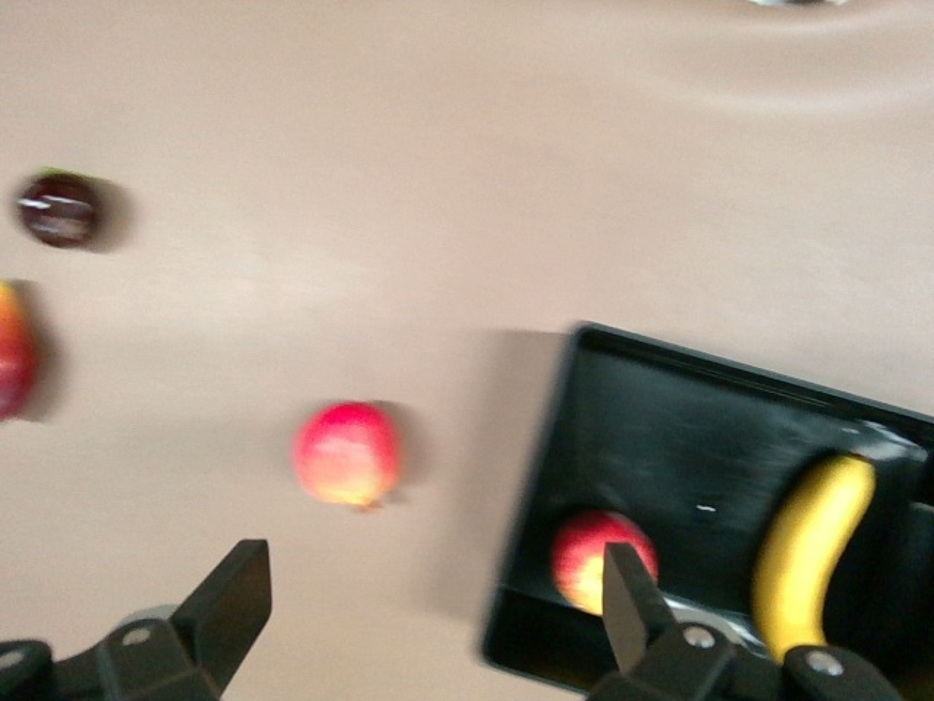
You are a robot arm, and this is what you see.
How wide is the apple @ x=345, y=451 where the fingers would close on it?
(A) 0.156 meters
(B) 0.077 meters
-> (B) 0.077 meters
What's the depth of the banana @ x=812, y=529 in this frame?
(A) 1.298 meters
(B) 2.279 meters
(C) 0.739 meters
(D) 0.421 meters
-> (D) 0.421 meters
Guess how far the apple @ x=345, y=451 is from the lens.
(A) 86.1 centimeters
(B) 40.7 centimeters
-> (B) 40.7 centimeters
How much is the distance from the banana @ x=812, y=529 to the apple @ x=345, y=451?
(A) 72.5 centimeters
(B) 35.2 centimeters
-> (B) 35.2 centimeters
